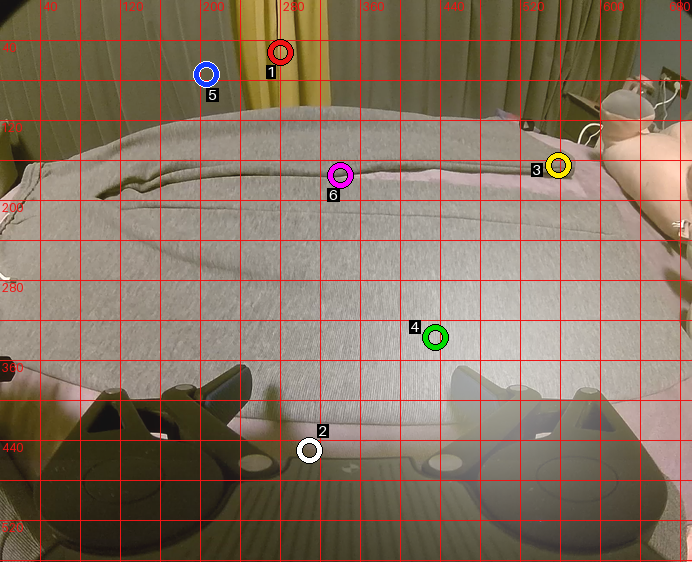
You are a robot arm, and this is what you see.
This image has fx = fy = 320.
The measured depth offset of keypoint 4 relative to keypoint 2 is 51 mm.
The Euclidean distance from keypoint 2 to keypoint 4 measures 121 mm.
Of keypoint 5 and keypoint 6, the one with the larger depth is keypoint 5.
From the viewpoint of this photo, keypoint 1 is 854 mm away.
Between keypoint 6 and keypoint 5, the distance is 997 mm.
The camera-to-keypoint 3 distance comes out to 376 mm.
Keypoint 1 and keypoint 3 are 991 mm apart.
